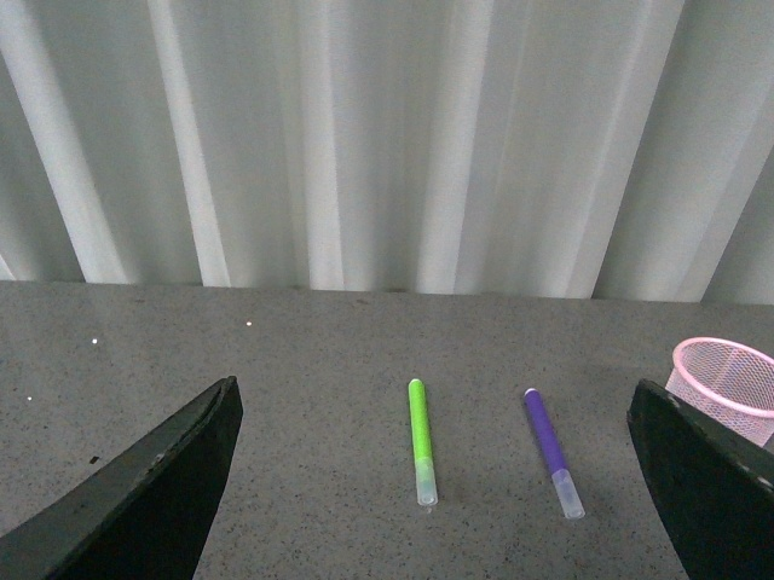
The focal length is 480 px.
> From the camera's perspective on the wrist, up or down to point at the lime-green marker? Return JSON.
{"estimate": "down"}
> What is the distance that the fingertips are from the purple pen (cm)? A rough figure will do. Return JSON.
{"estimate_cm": 36}
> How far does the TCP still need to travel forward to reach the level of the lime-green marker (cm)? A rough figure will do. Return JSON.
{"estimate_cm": 24}
